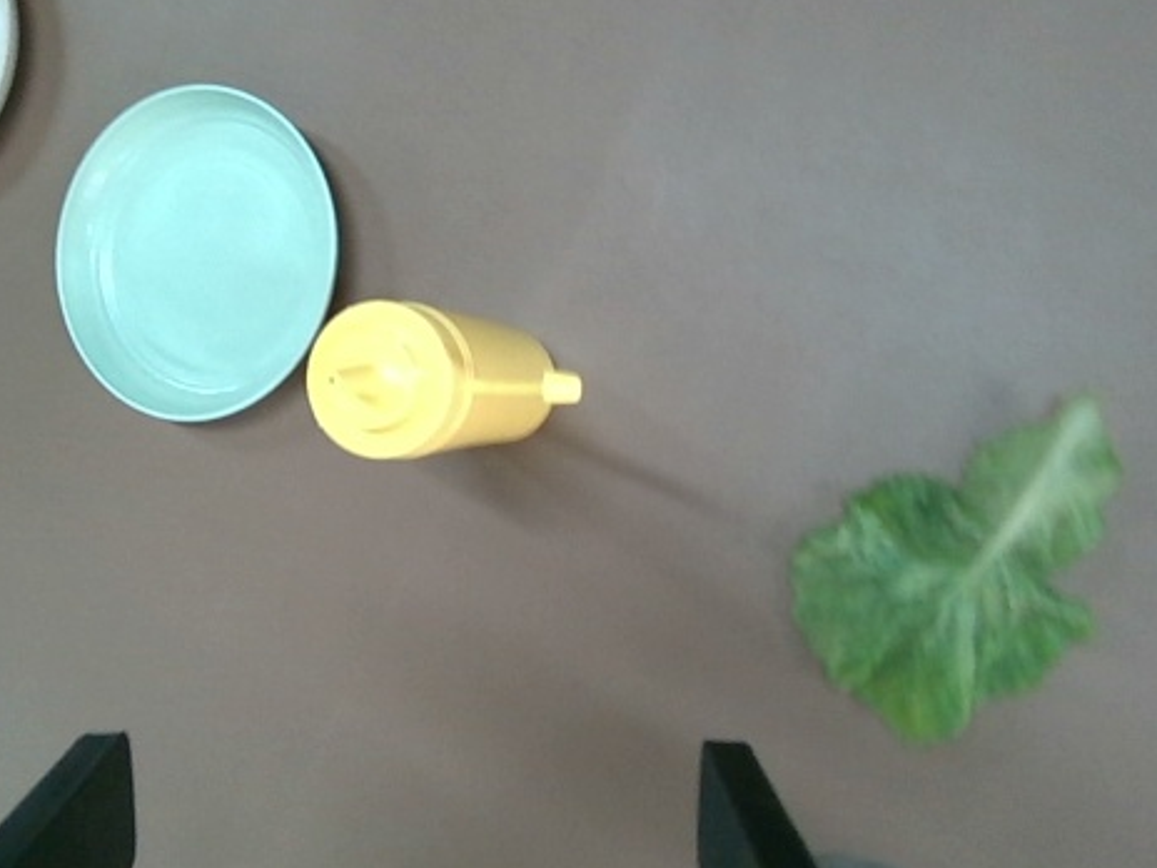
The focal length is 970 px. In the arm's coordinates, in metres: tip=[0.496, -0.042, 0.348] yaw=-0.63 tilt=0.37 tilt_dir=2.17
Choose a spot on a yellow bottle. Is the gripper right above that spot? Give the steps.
Yellow bottle: at (410, 382)
Going straight down, the gripper lands at: (697, 531)
Offset right in the picture ≈ -0.087 m
Offset up in the picture ≈ 0.072 m
Picture right, in the arm's axes = (cos(yaw), sin(yaw)) = (cos(-0.63), sin(-0.63)) = (0.808, -0.589)
Picture up, in the arm's axes = (-sin(yaw), cos(yaw)) = (0.589, 0.808)
Move = offset right × picture right + offset up × picture up = -0.087 × (0.808, -0.589) + 0.072 × (0.589, 0.808) = (-0.028, 0.109) m
Target = tip + move = (0.496, -0.042) + (-0.028, 0.109) = (0.468, 0.067) m
Distance to move = √((-0.028)² + 0.109²) = 0.113 m
Lined up (within 0.02 m)? 0.113 ≥ 0.02, so no
